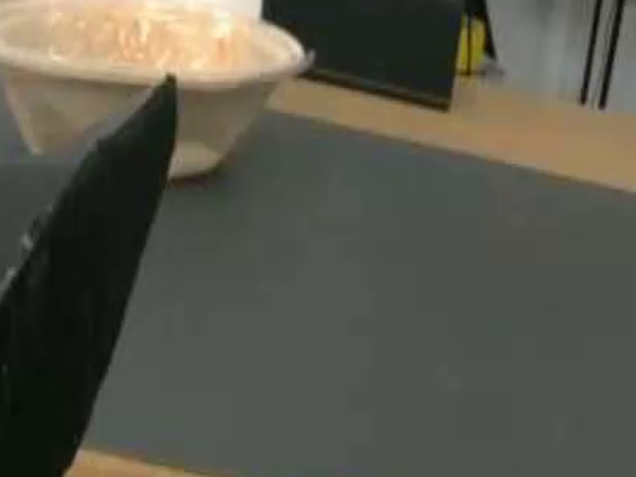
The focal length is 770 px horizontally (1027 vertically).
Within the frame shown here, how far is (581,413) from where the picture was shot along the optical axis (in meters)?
0.358

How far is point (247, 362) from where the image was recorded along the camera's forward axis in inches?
14.16

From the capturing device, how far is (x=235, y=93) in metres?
0.466

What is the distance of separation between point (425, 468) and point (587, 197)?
1.128 ft

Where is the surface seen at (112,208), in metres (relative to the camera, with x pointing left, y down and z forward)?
(0.028, -0.003, 0.109)

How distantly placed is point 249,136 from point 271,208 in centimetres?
11.6

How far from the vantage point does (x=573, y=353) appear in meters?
0.402

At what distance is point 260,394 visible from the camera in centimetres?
34.4

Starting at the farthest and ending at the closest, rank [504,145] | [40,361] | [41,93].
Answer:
[504,145] > [41,93] > [40,361]

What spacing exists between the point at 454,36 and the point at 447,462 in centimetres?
46.5

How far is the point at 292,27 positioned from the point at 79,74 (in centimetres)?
35.9

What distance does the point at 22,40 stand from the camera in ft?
1.590

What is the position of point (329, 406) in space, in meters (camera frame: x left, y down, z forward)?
(-0.006, 0.054, 0.341)

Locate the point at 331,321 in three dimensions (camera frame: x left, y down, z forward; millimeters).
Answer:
(-8, 32, 398)

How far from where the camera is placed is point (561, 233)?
0.530 meters

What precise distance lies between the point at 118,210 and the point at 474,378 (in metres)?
0.286

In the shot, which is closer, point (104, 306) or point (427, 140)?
point (104, 306)

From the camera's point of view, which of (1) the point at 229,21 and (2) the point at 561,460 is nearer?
(2) the point at 561,460

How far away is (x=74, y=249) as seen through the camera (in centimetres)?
9.9

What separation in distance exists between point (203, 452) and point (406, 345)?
119 mm

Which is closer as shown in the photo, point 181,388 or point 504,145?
point 181,388

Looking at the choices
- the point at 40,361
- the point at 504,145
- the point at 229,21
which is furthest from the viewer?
the point at 504,145

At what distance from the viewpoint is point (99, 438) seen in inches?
12.19
